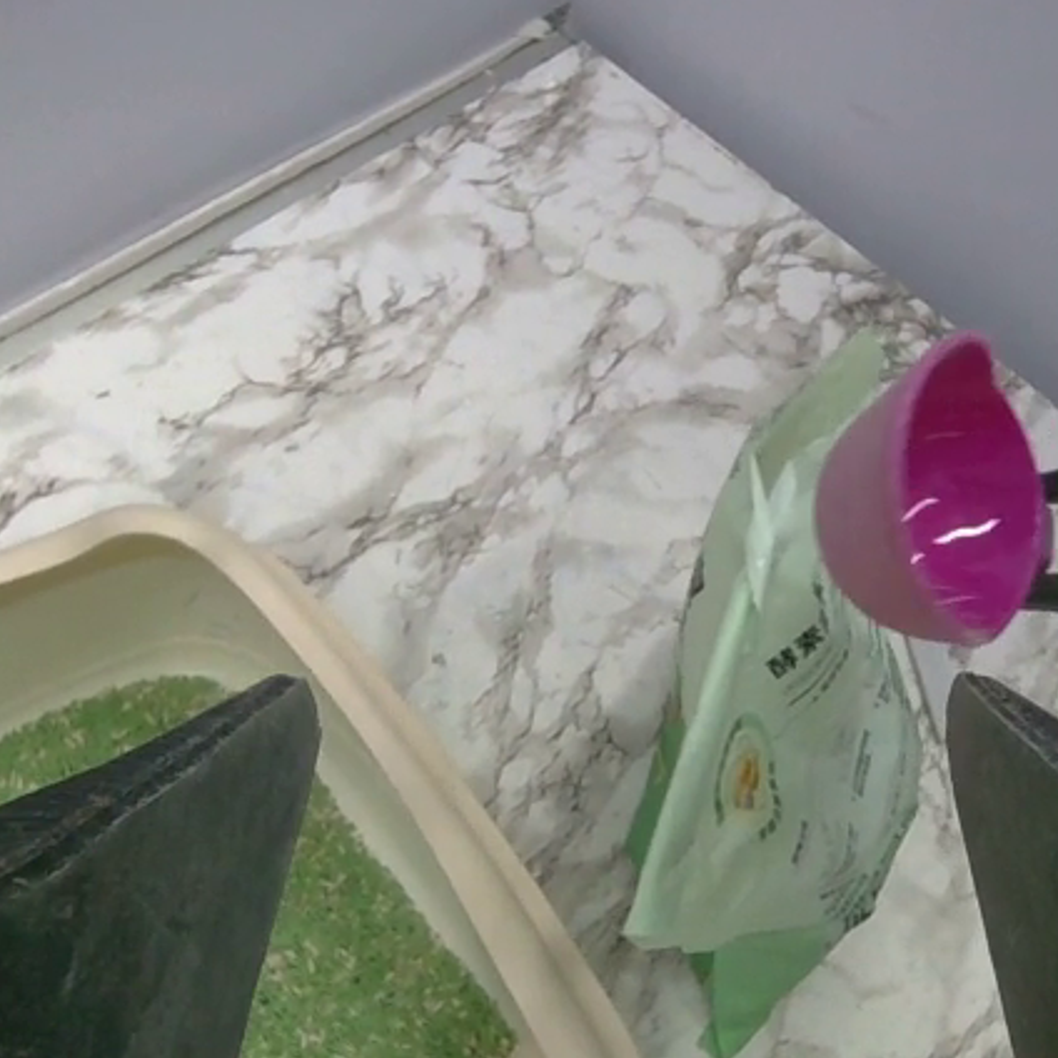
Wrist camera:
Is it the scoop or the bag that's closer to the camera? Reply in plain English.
It looks like the scoop is nearer.

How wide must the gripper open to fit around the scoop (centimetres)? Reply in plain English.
5.4cm wide.

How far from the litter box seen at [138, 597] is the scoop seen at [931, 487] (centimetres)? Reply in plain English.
I get 38.2cm.

